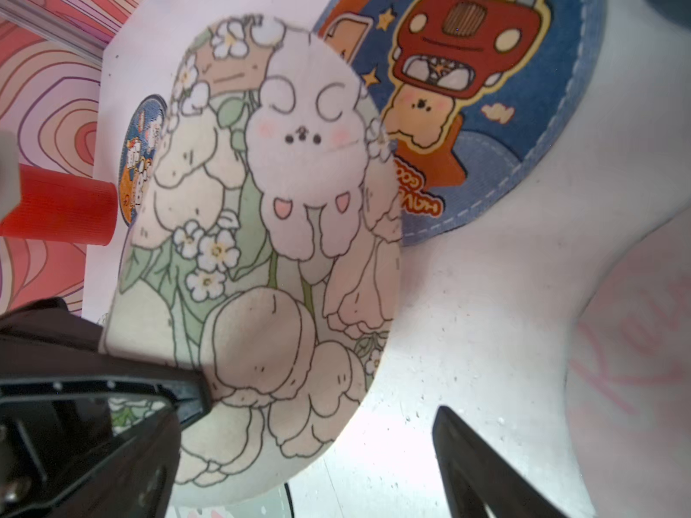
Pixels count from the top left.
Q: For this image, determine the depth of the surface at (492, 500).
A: About 7.1 centimetres.
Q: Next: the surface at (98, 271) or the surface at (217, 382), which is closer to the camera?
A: The surface at (217, 382).
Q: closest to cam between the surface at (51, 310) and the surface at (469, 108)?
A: The surface at (51, 310).
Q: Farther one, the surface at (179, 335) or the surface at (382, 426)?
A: The surface at (382, 426).
